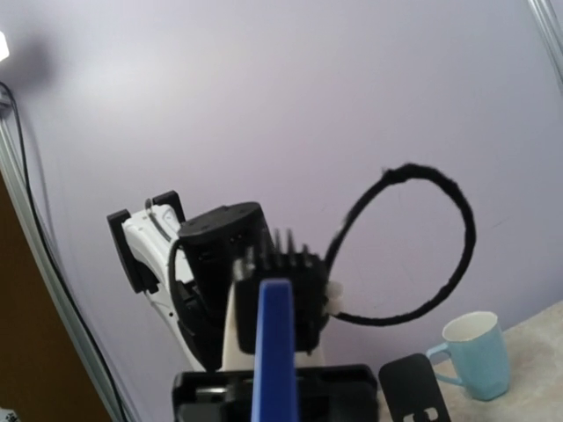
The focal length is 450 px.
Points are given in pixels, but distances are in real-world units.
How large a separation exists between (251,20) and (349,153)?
28.8 centimetres

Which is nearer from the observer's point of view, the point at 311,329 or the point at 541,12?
the point at 311,329

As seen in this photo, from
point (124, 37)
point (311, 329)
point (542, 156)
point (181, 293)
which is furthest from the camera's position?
point (542, 156)

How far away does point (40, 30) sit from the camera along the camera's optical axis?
72.1 cm

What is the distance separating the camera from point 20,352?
2.591ft

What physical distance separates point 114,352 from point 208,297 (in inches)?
22.33

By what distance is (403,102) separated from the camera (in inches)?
30.03

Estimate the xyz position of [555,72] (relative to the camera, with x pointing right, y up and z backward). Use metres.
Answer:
(0.545, 0.272, -0.773)

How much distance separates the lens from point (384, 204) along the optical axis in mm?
770

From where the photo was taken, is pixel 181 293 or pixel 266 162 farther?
pixel 266 162

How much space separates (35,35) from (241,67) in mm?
383

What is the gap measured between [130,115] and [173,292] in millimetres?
474

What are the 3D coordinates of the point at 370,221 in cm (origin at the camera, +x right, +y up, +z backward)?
(16.3, -1.8, -77.1)

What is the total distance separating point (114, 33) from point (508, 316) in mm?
896

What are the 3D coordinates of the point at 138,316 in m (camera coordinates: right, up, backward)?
(-0.243, -0.185, -0.756)

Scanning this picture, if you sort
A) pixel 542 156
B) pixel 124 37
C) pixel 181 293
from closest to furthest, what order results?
1. pixel 181 293
2. pixel 124 37
3. pixel 542 156

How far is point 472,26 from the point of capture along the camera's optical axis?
762 mm

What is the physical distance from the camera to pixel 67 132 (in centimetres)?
73.5

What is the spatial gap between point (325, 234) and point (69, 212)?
0.447m

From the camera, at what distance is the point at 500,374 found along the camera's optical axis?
568 mm

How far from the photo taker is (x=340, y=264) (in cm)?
77.2

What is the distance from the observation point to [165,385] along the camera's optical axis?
76.5 centimetres

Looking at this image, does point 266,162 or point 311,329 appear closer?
point 311,329
